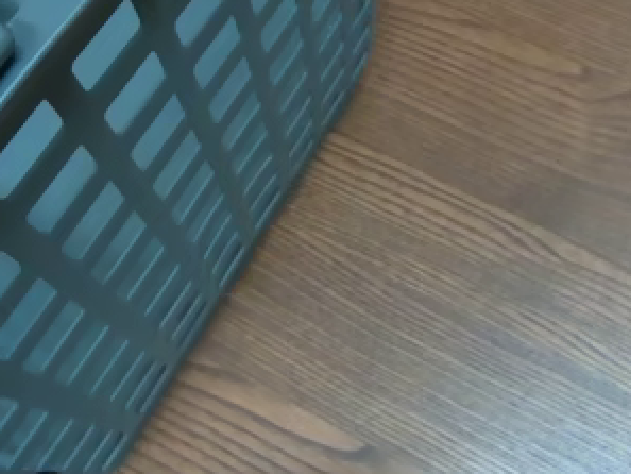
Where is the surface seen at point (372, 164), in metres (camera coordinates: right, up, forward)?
(0.038, 0.045, 0.437)

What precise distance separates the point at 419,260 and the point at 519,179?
0.082 meters

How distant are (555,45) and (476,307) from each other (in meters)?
0.195

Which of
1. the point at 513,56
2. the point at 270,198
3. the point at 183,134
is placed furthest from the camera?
the point at 513,56

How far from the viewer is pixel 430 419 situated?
370mm

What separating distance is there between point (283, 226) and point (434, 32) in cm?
17.1

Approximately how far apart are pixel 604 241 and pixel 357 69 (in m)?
0.180

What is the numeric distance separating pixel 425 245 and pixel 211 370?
0.469 ft

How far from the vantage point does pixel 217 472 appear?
1.236 feet

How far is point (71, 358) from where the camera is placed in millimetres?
263

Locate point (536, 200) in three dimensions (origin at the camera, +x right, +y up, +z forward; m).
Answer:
(0.136, 0.022, 0.411)

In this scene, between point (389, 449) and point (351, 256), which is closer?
point (389, 449)

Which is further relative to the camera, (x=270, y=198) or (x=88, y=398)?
(x=270, y=198)

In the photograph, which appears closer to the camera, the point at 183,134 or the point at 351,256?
the point at 183,134

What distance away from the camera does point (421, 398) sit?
37.5 cm

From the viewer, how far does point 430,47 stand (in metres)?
0.466

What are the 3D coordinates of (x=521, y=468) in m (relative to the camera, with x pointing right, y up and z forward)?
(0.110, -0.124, 0.352)

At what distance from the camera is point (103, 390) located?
0.303 m

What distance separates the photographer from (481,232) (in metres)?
0.408

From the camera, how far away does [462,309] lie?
392mm

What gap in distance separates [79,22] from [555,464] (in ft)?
1.011

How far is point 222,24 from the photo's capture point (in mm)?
242

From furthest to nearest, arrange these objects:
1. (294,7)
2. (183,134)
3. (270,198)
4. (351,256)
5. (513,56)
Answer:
(513,56)
(351,256)
(270,198)
(294,7)
(183,134)
